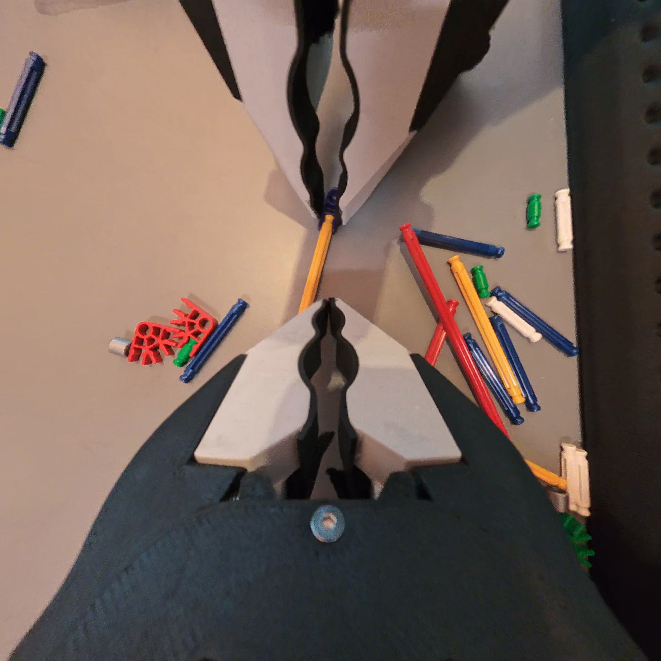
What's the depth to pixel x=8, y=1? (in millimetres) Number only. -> 165
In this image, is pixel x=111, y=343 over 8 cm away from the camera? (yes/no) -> Yes.
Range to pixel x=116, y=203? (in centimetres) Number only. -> 16.0
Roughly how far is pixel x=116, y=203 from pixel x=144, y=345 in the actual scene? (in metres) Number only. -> 0.084
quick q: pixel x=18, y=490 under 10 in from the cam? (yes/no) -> Yes.
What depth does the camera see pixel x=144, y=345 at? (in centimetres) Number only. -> 15.5
